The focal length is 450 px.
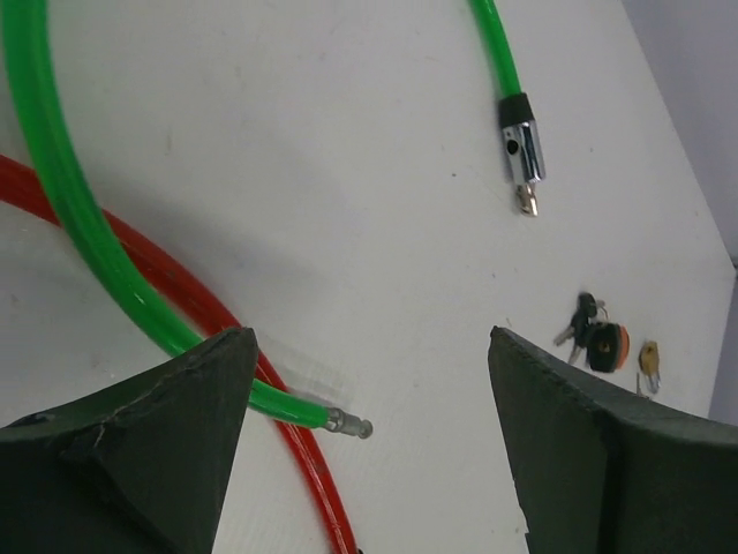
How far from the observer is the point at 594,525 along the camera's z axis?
0.252ft

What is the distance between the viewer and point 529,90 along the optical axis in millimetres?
327

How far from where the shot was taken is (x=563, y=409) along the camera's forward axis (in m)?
0.089

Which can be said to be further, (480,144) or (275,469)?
(480,144)

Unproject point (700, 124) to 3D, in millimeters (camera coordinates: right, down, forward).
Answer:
(407, -193, 549)

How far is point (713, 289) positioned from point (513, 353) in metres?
0.735

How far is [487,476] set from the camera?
325 millimetres

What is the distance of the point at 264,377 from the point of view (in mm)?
198

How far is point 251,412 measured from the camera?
202 millimetres

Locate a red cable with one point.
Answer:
(174, 283)

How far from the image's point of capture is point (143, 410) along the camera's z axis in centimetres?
8.0

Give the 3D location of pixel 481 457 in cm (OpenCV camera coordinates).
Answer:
(7.9, 12.5, 31.9)

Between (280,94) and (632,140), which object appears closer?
(280,94)

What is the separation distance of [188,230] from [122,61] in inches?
2.50

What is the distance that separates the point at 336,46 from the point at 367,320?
0.137m

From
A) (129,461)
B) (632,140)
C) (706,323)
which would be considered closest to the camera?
(129,461)

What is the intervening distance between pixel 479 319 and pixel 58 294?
23.8 centimetres

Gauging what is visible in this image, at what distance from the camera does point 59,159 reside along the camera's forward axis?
134 mm
